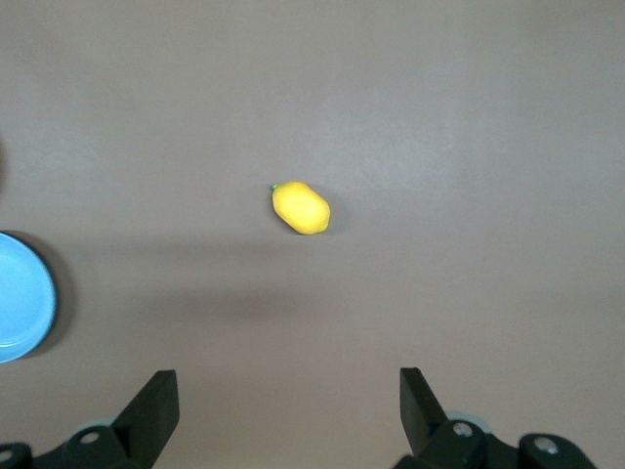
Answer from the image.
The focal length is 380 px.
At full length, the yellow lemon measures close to 9.5 centimeters.
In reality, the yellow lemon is 5.7 centimeters wide.
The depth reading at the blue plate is 55.2 centimeters.
